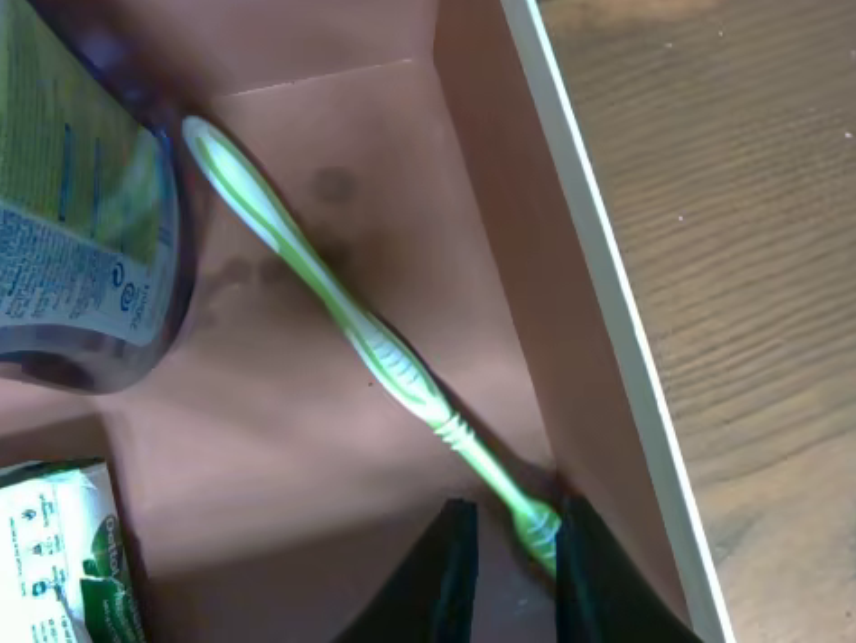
(1) Which way is the green toothbrush from the gripper, left or right?
Solution: left
(2) How far forward until the jaws are level with the green toothbrush? Use cm. Number only.
Solution: 8.8
